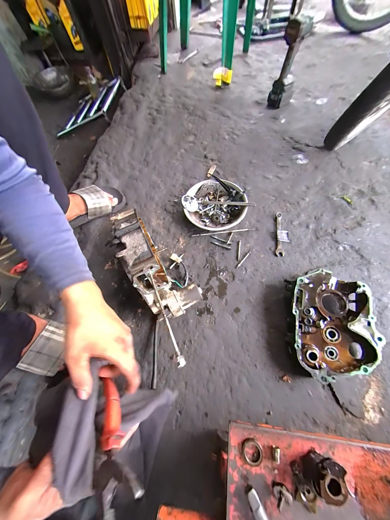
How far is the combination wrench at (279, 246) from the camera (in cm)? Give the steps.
Edges: (279, 212), (279, 257)
Physical span parallel to the image plane ≈ 14.5 cm
Span in the image = 257 − 212 = 45 px
Focal length ≈ 180 px
Depth = focal length × physical span ÷ span in the image = 180 × 14.5 ÷ 45 = 58.0 cm
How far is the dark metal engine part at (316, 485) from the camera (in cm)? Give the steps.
Edges: (314, 449), (314, 513)
Physical span parallel to the image plane ≈ 7.9 cm
Span in the image = 513 − 449 = 64 px
Depth = focal length × physical span ÷ span in the image = 180 × 7.9 ÷ 64 = 22.2 cm
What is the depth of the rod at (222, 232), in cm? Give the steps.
Edges: (190, 236), (254, 229)
Physical span parallel to the image plane ≈ 21.1 cm
Span in the image = √((254 − 190)² + (236 − 229)²) = 64 px
Depth = focal length × physical span ÷ span in the image = 180 × 21.1 ÷ 64 = 59.3 cm
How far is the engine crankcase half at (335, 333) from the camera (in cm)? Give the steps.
Edges: (321, 268), (348, 376)
Physical span parallel to the image plane ≈ 27.0 cm
Span in the image = √((348 − 321)² + (376 − 268)²) = 111 px
Depth = focal length × physical span ÷ span in the image = 180 × 27.0 ÷ 111 = 43.8 cm
